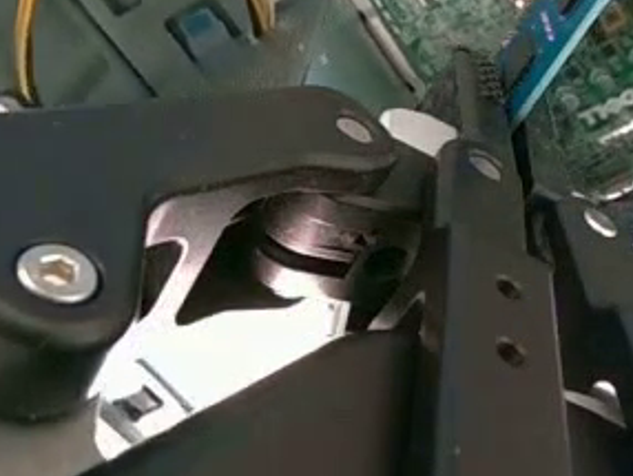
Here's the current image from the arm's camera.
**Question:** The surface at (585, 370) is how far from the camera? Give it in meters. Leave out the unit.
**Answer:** 0.103

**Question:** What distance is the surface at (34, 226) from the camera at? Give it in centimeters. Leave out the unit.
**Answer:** 8.1

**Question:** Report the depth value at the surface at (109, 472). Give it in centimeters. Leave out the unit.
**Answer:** 6.9

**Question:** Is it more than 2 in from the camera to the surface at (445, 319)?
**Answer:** Yes.

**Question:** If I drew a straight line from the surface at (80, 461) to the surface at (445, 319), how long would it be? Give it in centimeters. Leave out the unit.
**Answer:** 3.5

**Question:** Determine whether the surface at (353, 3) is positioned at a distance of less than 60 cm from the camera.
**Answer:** Yes.

